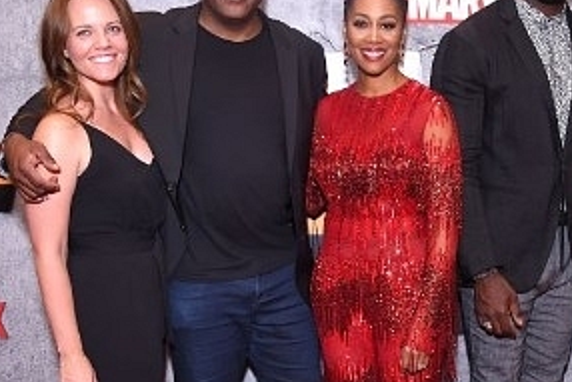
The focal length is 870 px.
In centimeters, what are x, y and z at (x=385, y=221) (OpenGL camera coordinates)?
(29, -9, -249)

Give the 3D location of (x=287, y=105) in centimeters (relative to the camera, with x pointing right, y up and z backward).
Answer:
(1, 27, -277)

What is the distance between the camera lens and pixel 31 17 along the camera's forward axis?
3.42 metres

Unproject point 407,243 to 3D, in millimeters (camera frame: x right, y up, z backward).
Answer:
(349, -150, -2478)

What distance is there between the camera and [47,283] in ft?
7.63

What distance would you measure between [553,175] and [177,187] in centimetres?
115

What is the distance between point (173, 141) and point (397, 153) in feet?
2.24

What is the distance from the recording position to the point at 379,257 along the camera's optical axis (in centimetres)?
250

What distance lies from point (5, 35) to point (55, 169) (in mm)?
1379

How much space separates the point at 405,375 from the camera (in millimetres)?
2503

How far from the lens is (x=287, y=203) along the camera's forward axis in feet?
9.30

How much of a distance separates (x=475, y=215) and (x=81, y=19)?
1.24 m

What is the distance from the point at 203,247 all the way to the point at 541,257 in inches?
42.0

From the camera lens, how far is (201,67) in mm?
2780

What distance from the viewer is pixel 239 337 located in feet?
9.52

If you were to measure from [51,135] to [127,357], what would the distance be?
63 centimetres

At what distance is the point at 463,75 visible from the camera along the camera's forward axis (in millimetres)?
2623

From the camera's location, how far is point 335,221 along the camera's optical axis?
2587mm
